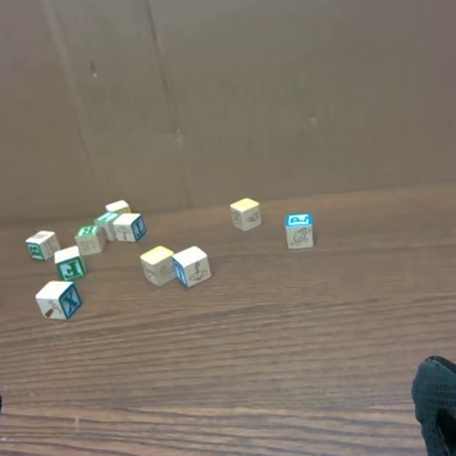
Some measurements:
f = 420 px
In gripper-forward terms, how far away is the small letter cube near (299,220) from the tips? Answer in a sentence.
In the gripper's forward direction, the gap from the tips to the small letter cube near (299,220) measures 37cm.
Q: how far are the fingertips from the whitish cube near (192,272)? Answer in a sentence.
Right now, the whitish cube near (192,272) is 36cm from the gripper tips.
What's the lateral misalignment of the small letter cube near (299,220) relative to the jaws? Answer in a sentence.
Lining my fingers up with the small letter cube near (299,220) takes a sideways move of 9cm right.
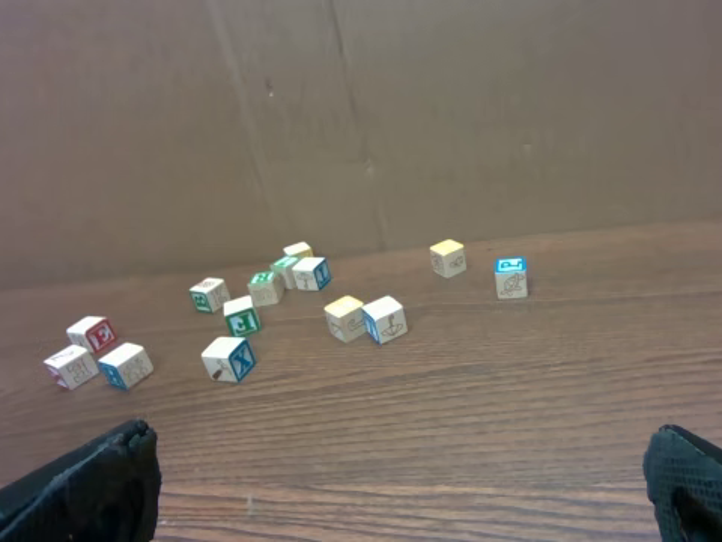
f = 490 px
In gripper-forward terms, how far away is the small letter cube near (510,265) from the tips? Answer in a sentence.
In the gripper's forward direction, the gap from the tips to the small letter cube near (510,265) measures 37cm.
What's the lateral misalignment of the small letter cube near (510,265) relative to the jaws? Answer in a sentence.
Lining my fingers up with the small letter cube near (510,265) takes a sideways move of 9cm right.
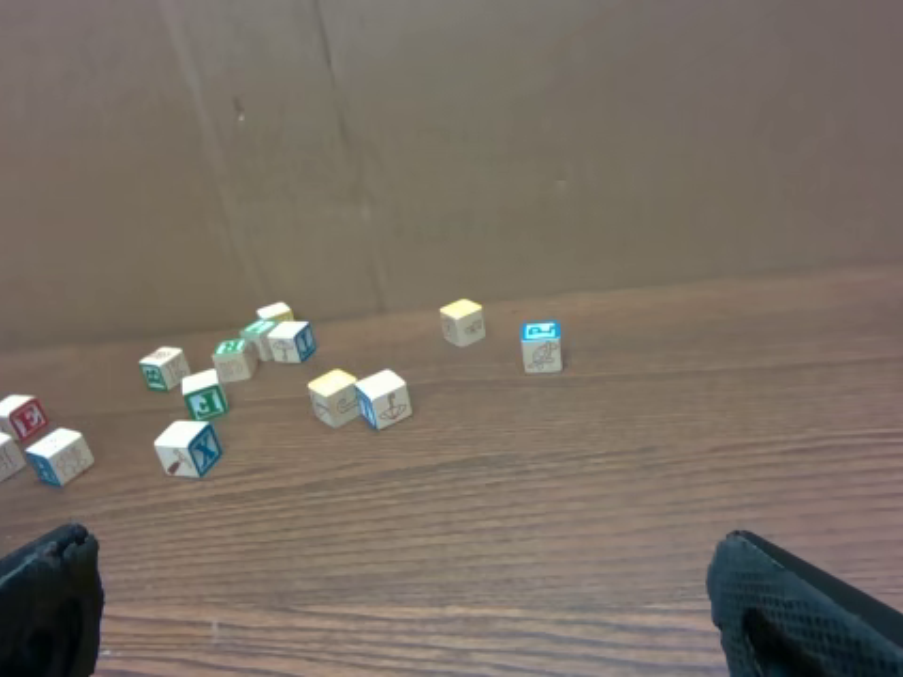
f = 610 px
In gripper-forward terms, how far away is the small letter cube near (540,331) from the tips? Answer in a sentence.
In the gripper's forward direction, the gap from the tips to the small letter cube near (540,331) measures 37cm.
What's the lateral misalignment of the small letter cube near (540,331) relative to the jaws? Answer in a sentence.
Lining my fingers up with the small letter cube near (540,331) takes a sideways move of 9cm right.
